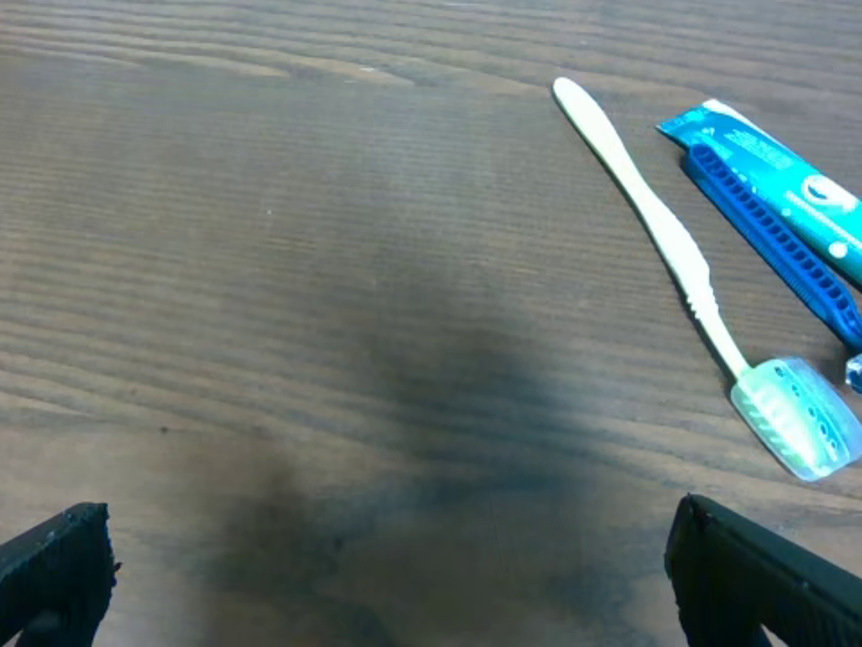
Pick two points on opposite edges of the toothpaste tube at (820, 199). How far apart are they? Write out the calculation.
Physical size ≈ 2.3 cm
Edge pixels: (795, 231), (834, 182)
Size in the image = √((834 − 795)² + (231 − 182)²) = 63 px
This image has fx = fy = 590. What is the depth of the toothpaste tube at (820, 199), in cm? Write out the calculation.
Distance = focal length × physical size ÷ size in the image = 590 × 2.3 ÷ 63 = 21.5 cm
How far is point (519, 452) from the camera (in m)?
0.188
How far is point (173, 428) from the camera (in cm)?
19.4
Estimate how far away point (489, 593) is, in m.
0.167
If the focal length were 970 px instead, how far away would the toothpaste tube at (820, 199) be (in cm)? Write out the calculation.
Distance = focal length × physical size ÷ size in the image = 970 × 2.3 ÷ 63 = 35.4 cm
